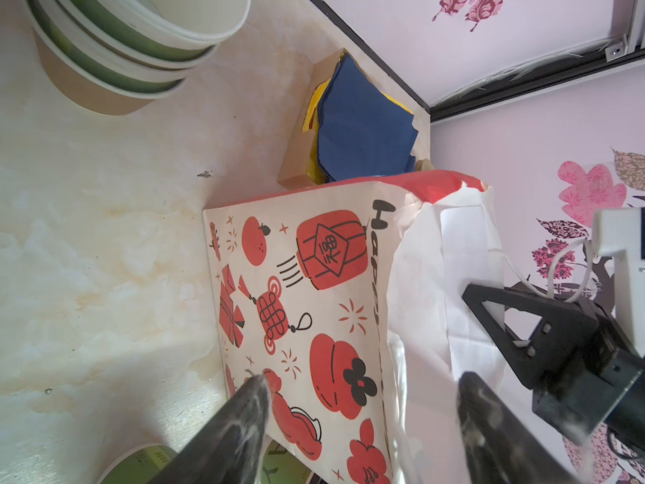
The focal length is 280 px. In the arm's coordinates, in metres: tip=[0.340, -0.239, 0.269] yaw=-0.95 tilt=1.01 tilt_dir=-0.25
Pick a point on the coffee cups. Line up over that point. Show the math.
Coffee cups: pixel (151, 462)
Spot straight below the gripper: (142, 314)
Error right in the picture ≈ 0.003 m
Error up in the picture ≈ -0.107 m
Picture right, in the arm's axes = (cos(yaw), sin(yaw)) = (cos(-0.95), sin(-0.95)) = (0.582, -0.813)
Picture up, in the arm's axes = (-sin(yaw), cos(yaw)) = (0.813, 0.582)
Move = error right × picture right + error up × picture up = 0.003 × (0.582, -0.813) + (-0.107) × (0.813, 0.582) = (-0.085, -0.065) m
New position = tip + move = (0.340, -0.239) + (-0.085, -0.065) = (0.255, -0.304) m
Length of the move = √((-0.085)² + (-0.065)²) = 0.107 m
Lined up already (within 0.02 m)? 0.107 ≥ 0.02, so no
